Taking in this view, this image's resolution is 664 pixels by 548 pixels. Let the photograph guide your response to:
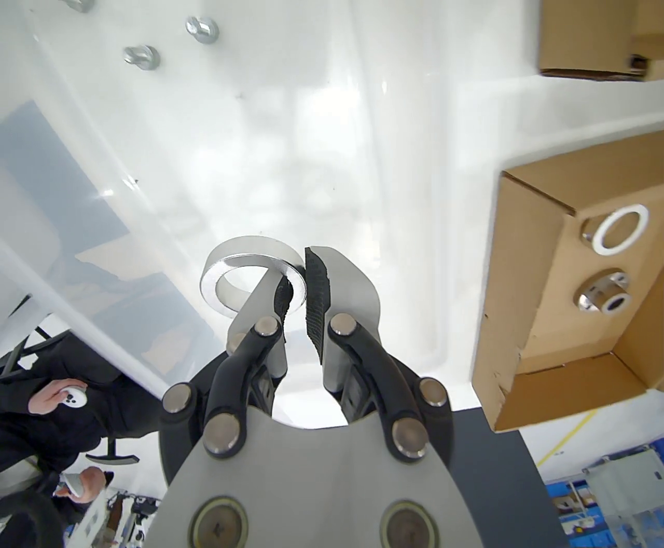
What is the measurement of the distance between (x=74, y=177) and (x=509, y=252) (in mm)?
334

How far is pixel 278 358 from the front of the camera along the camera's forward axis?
0.294ft

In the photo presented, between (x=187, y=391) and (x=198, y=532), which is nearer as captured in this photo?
(x=198, y=532)

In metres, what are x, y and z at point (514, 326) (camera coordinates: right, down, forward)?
(0.165, 0.053, 0.198)

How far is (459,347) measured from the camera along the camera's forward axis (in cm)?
29.5

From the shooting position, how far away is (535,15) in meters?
0.115

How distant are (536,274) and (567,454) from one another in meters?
5.152

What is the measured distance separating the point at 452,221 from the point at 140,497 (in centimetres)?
689.0

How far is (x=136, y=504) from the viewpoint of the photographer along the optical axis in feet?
13.484

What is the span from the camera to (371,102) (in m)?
0.148

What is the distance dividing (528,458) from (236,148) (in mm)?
1108

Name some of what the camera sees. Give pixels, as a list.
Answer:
- flanged bushing (597, 299)
- metal ring (248, 248)
- similar ring (601, 242)

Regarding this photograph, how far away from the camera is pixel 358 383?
0.079 m

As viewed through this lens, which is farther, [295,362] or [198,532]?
[295,362]

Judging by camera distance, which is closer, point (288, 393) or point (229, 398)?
point (229, 398)

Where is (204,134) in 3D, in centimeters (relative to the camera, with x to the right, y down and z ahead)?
(-7.5, -8.4, 16.1)

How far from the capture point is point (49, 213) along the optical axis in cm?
19.4

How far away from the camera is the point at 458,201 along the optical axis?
0.185 meters
